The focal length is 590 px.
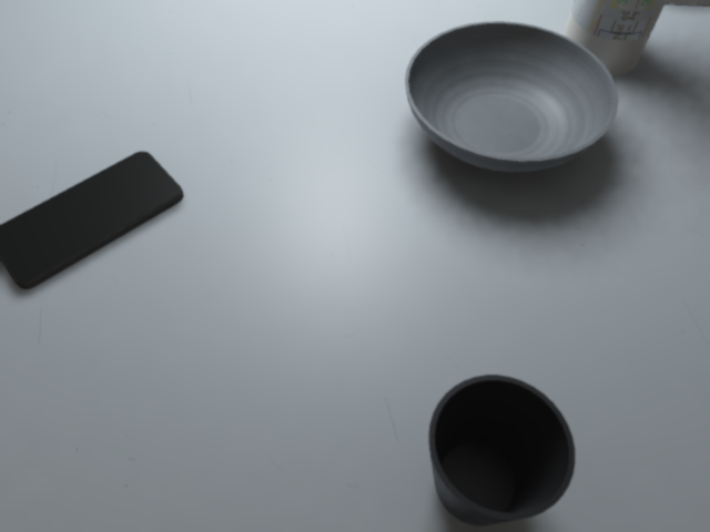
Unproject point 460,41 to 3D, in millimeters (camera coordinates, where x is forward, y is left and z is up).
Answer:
(541, -97, 205)

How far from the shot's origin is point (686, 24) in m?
0.61

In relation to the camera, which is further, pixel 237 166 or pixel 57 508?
pixel 237 166

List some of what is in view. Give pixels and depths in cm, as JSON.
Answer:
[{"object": "bowl", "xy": [510, 95], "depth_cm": 54.7}, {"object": "phone", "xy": [85, 218], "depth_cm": 46.4}, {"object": "cup", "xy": [499, 450], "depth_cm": 36.4}]

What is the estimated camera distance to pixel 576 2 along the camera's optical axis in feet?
1.79

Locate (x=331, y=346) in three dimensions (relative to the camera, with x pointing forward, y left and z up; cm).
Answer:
(41.1, 1.7, -5.6)

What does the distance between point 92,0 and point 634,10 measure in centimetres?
54.5

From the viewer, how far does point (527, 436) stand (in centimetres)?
33.4

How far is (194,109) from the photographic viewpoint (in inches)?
21.47

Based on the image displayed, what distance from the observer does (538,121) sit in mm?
528

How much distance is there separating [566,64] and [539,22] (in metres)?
0.11

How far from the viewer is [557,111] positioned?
529 millimetres

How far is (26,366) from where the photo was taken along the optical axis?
40.3cm

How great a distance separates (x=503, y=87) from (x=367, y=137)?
0.461 feet

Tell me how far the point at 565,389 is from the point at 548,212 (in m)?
0.15

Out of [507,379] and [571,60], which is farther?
[571,60]

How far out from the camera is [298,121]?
53.6 cm

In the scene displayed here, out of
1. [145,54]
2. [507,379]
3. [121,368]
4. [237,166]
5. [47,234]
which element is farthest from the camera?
[145,54]
